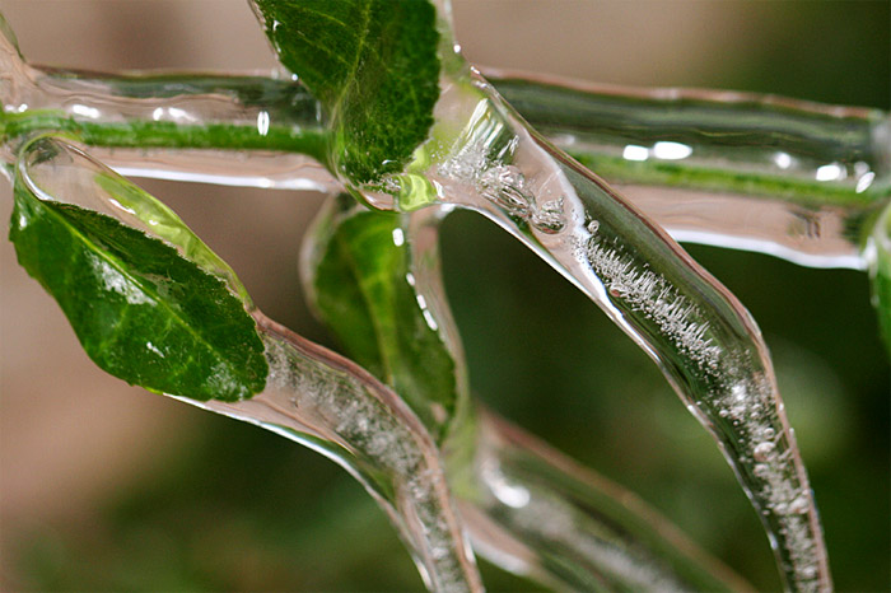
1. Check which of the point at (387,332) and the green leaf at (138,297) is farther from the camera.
point at (387,332)
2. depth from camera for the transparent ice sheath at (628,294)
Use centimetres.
12.0
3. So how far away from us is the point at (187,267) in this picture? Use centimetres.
12.4
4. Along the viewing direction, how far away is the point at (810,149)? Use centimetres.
15.1
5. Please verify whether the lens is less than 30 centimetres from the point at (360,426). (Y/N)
Y
